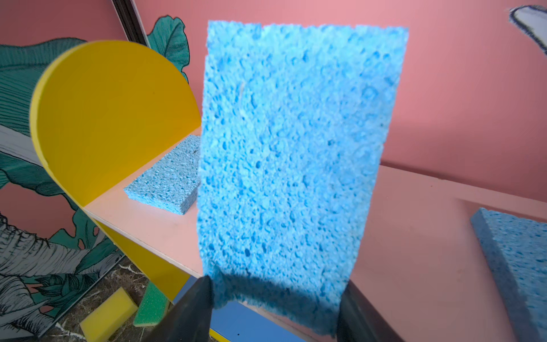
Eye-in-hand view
Suppose a depth sensor's output is colored so far things are bright and near things are dark. Which of the bright green sponge seen at column 154, row 304 or the blue sponge seen at column 300, row 87 shows up brighter? Format: JSON
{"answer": "the bright green sponge"}
Is it untrue that the blue sponge seen at column 300, row 87 is not right of the light-blue sponge seen at column 164, row 188? Format: JSON
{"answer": "yes"}
If pixels are streamed from the bottom row upward, does the bright green sponge seen at column 154, row 304 arrive before the blue sponge seen at column 300, row 87? Format: JSON
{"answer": "yes"}
If a scanner bar swept this photo starting at its right side, which would it pass over sooner, the yellow sponge seen at column 112, row 312 or the blue sponge seen at column 300, row 87? Format: JSON
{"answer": "the blue sponge"}
Would a depth camera at this viewpoint give the bright green sponge seen at column 154, row 304 a greater depth reading than the light-blue sponge seen at column 164, row 188? Format: JSON
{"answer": "yes"}
